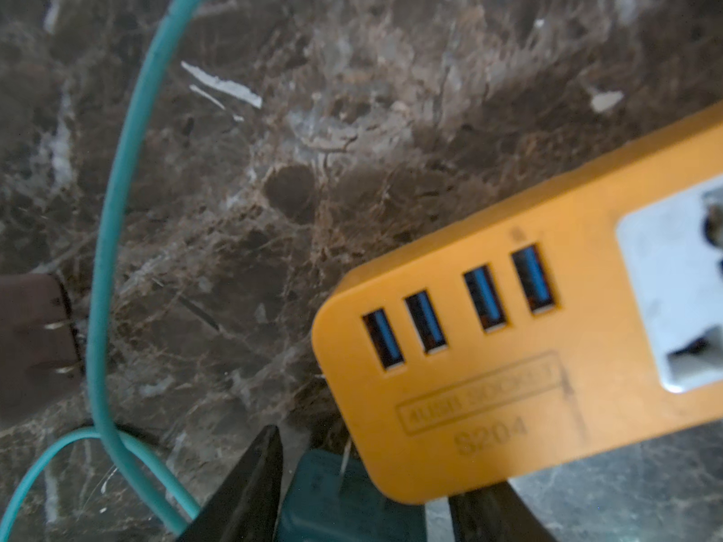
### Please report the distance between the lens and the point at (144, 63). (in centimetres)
Approx. 9.0 cm.

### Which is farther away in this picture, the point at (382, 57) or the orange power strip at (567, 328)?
The point at (382, 57).

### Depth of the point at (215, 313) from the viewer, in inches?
Approx. 4.0 in.

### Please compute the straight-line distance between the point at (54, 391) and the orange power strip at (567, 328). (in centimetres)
Approx. 15.0 cm.

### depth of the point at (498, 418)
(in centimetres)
Approx. 6.3 cm.

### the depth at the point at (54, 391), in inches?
Approx. 3.9 in.

